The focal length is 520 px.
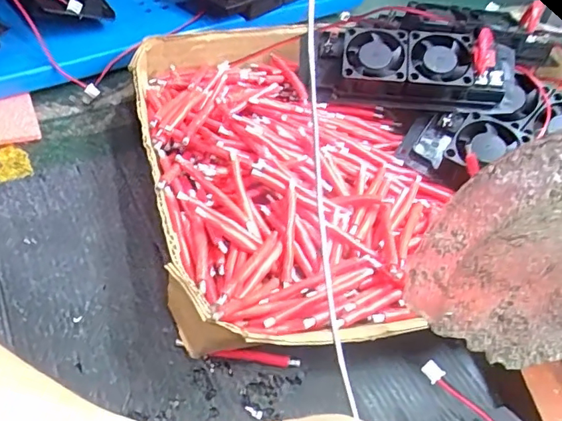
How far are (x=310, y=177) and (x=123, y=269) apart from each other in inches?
4.51

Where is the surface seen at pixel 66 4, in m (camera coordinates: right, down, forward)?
(-0.149, -0.143, 0.362)

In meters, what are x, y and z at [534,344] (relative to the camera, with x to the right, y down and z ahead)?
(0.109, 0.058, 0.225)

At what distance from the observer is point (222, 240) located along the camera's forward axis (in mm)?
263

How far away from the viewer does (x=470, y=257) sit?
0.190 m

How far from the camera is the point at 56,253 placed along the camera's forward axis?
0.921 ft

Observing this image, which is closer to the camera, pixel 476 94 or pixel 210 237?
pixel 210 237

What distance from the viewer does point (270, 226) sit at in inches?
10.94

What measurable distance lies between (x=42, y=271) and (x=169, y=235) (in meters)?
0.080

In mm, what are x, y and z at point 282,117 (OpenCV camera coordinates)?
(1, -56, 316)

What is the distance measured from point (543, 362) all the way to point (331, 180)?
14.0 centimetres

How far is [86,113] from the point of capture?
361 mm

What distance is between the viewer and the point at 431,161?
12.81 inches

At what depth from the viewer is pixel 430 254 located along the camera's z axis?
204mm

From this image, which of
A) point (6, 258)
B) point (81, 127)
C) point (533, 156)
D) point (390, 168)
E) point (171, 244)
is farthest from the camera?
point (81, 127)

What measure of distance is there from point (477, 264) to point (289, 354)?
0.101m

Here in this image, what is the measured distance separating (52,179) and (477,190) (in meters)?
0.247

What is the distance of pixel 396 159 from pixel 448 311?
137 mm

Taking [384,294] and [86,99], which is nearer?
[384,294]

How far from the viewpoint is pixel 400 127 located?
35.2cm

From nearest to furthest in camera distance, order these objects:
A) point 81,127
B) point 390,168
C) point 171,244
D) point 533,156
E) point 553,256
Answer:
point 533,156 < point 553,256 < point 171,244 < point 390,168 < point 81,127

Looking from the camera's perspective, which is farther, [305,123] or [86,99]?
[86,99]

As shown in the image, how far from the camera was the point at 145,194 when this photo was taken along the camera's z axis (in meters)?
0.311
